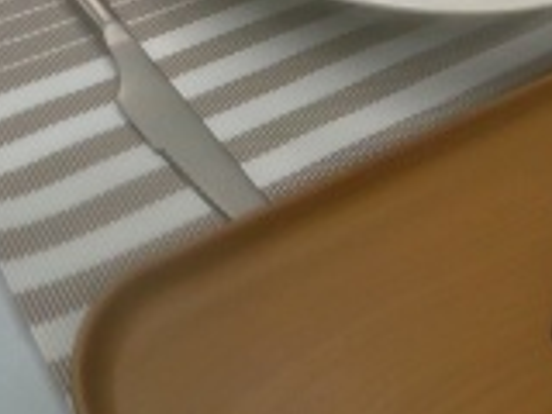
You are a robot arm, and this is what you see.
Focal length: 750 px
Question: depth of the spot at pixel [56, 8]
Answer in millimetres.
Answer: roughly 279 mm

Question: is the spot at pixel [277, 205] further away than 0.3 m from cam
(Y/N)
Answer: N

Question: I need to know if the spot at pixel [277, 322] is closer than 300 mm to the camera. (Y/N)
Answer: Y

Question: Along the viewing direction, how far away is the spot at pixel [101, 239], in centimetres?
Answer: roughly 21.7 cm

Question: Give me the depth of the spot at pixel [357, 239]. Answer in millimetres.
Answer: roughly 224 mm

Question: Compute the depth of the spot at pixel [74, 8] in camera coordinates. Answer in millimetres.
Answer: roughly 280 mm

